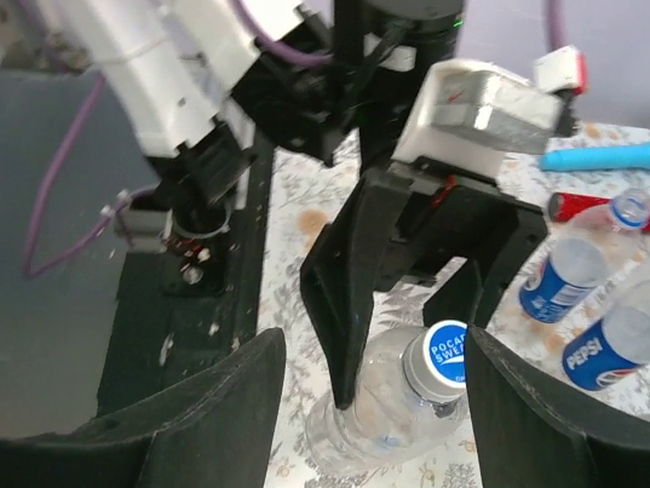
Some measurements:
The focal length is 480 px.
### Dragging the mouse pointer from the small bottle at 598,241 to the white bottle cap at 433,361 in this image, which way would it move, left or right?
left

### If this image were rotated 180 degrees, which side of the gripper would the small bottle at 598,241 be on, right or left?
left

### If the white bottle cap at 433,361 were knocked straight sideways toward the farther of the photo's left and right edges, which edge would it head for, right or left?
left

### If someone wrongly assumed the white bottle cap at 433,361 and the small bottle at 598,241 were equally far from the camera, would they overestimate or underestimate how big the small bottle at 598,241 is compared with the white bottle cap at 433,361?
underestimate

